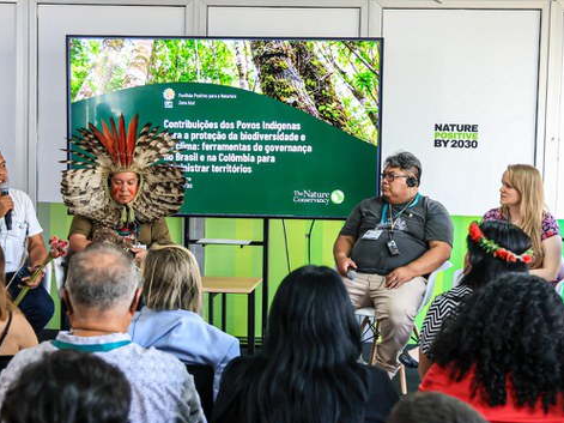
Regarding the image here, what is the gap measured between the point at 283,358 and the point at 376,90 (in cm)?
332

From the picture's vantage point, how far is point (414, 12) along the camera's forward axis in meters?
5.31

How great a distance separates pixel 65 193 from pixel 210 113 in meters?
1.29

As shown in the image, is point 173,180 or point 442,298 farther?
point 173,180

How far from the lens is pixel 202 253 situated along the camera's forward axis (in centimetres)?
563

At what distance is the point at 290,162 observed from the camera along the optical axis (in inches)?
200

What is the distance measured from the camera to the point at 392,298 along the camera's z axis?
4434 millimetres

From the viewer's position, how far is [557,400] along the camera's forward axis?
1.80 meters

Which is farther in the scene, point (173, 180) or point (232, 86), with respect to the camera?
point (232, 86)

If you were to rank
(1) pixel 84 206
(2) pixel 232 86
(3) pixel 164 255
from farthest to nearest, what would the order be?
(2) pixel 232 86 → (1) pixel 84 206 → (3) pixel 164 255

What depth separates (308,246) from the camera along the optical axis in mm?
5575

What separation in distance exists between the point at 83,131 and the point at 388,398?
9.49 ft

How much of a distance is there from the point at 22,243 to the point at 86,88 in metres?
1.14

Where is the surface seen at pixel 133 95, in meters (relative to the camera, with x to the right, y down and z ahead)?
(-0.98, -0.76, 5.14)

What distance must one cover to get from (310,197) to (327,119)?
52 centimetres

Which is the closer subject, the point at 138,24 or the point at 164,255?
the point at 164,255

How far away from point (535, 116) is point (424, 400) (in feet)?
14.6

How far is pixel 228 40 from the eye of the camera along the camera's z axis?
5.06 m

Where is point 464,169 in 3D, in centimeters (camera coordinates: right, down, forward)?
(126, -29, 536)

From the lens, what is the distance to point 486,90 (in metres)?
5.30

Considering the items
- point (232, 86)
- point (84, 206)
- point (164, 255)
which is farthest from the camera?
point (232, 86)

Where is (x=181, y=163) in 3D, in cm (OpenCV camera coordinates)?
(-66, -32, 514)

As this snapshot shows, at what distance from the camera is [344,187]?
5.05 m
